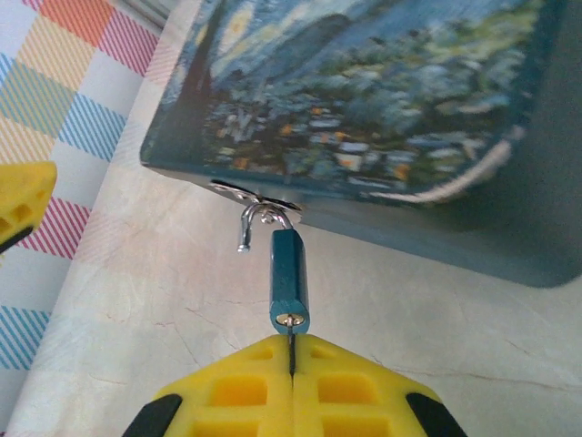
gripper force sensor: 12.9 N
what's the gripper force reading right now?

the gripper force sensor reads 12.9 N.

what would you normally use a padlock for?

it's used to lock things shut so others can't open them.

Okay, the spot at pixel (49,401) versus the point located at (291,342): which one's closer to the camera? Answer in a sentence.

The nearer one is the point located at (291,342).

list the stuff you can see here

decorated box, padlock, metal latch, yellow gripper fingers, marbled surface, checkered cloth

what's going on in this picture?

a yellow gripper is at the bottom of an open teal padlock that hangs from a metal latch on a box with a painted-looking lid.

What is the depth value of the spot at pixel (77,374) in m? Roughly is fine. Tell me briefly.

0.35 m from the camera.

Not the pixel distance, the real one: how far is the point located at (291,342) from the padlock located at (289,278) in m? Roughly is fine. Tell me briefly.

Just about 0.02 m.

